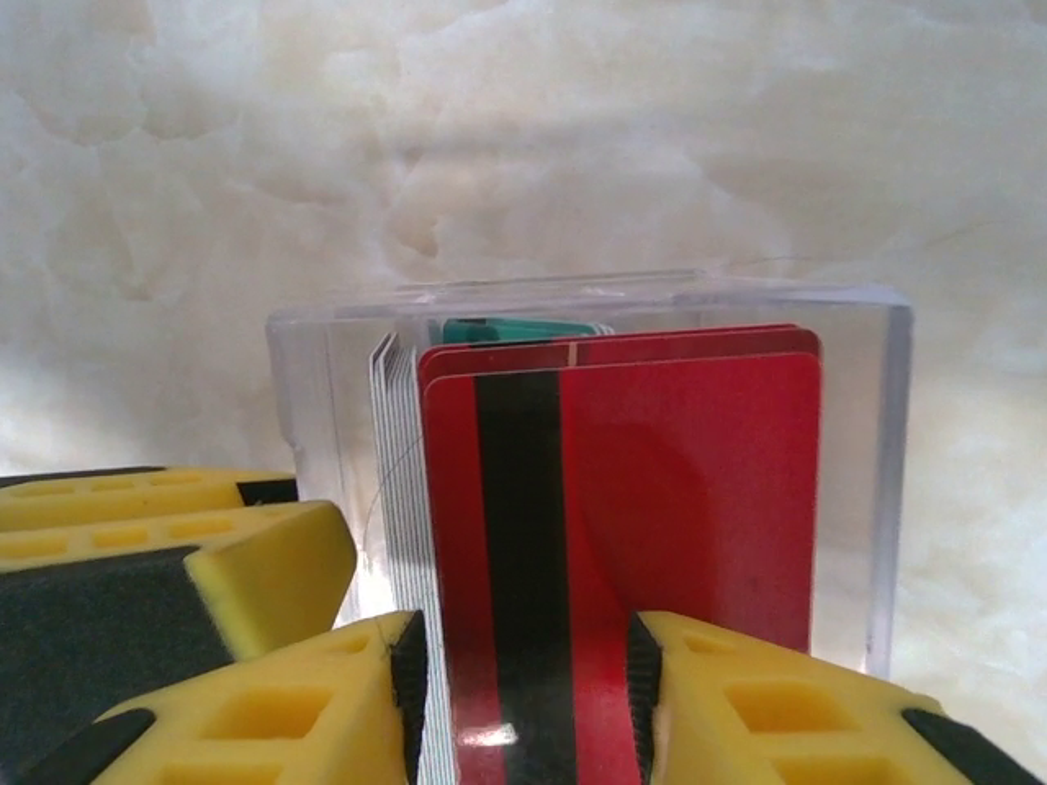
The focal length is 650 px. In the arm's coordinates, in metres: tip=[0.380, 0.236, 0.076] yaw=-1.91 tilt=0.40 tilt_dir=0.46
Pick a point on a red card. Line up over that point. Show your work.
Red card: at (687, 493)
Spot straight below the gripper: (537, 625)
Gap right in the image ≈ 0.021 m
Gap up in the image ≈ 0.021 m
Image right, in the arm's axes = (cos(yaw), sin(yaw)) = (cos(-1.91), sin(-1.91)) = (-0.333, -0.943)
Image up, in the arm's axes = (-sin(yaw), cos(yaw)) = (0.943, -0.333)
Move = gap right * image right + gap up * image up = 0.021 * (-0.333, -0.943) + 0.021 * (0.943, -0.333) = (0.013, -0.027) m
Target = tip + move = (0.380, 0.236) + (0.013, -0.027) = (0.393, 0.209) m
Distance to move = sqrt(0.013^2 + (-0.027)^2) = 0.030 m
Already lined up (within 0.02 m)? 0.030 >= 0.02, so no
